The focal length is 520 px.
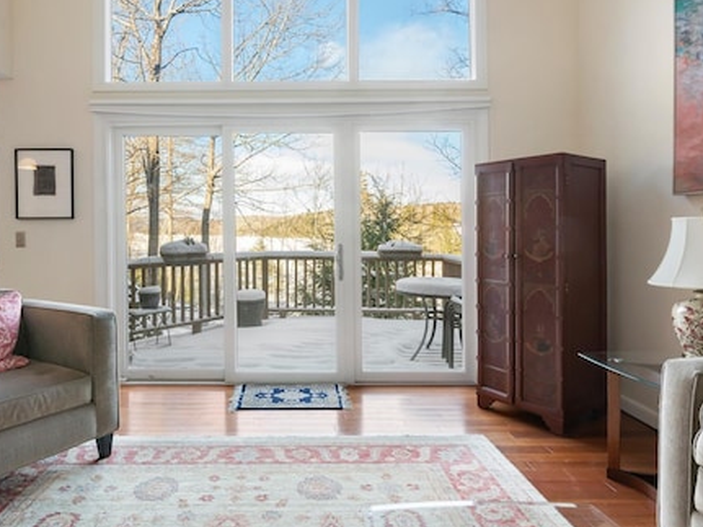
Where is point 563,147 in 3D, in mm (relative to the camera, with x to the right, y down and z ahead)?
(1468, -822, 3778)

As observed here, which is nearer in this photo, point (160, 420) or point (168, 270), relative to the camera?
point (160, 420)

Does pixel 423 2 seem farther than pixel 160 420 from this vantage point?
Yes

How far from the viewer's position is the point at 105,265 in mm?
3545

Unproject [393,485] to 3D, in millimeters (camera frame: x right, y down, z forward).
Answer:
(173, 967, 2357)

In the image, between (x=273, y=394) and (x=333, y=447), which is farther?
(x=273, y=394)

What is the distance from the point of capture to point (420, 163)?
3.80 m

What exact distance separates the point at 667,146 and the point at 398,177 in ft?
5.21

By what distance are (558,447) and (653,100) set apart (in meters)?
1.97

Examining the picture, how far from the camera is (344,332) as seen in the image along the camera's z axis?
149 inches

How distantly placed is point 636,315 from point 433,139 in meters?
1.69

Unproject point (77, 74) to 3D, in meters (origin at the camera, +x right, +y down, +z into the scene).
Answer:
(-1.95, -1.34, 3.39)

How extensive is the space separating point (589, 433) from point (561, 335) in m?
0.57

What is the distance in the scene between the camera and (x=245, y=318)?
3787 mm

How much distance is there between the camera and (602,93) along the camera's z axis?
3502mm

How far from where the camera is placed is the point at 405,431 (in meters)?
2.98

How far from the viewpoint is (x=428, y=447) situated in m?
2.76

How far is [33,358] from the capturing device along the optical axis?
250cm

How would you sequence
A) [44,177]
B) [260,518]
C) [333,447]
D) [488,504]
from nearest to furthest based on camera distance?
1. [488,504]
2. [260,518]
3. [333,447]
4. [44,177]

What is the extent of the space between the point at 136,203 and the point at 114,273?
54cm

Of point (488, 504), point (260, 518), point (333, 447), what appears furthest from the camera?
point (333, 447)

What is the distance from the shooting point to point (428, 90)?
3.66 meters

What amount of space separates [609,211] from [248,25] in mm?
2742
